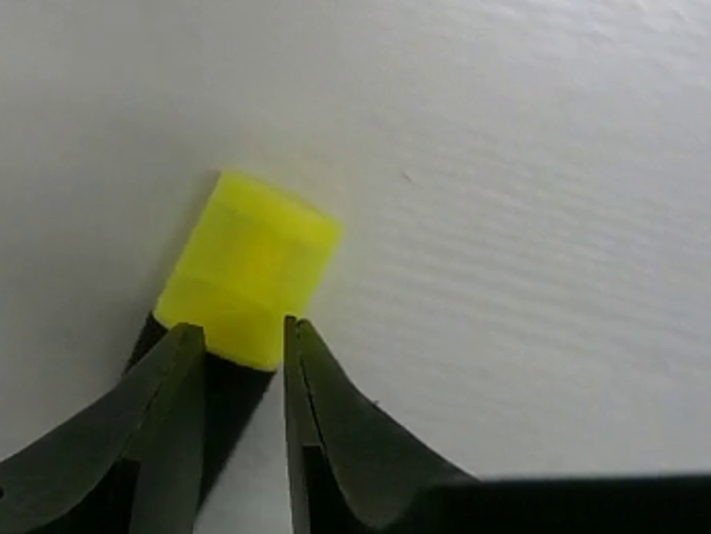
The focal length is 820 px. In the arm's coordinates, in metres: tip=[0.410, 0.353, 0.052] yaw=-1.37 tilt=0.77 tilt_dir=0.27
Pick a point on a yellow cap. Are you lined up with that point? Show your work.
Yellow cap: at (249, 270)
Where the gripper would land if lowered vertically: (248, 330)
Offset right in the picture ≈ 0.000 m
Offset up in the picture ≈ 0.012 m
Picture right, in the arm's axes = (cos(yaw), sin(yaw)) = (cos(-1.37), sin(-1.37)) = (0.199, -0.980)
Picture up, in the arm's axes = (-sin(yaw), cos(yaw)) = (0.980, 0.199)
Move = offset right × picture right + offset up × picture up = 0.000 × (0.199, -0.980) + 0.012 × (0.980, 0.199) = (0.012, 0.002) m
Target = tip + move = (0.410, 0.353) + (0.012, 0.002) = (0.422, 0.355) m
Length of the move = √(0.012² + 0.002²) = 0.012 m
Lined up (within 0.02 m)? 0.012 < 0.02, so yes
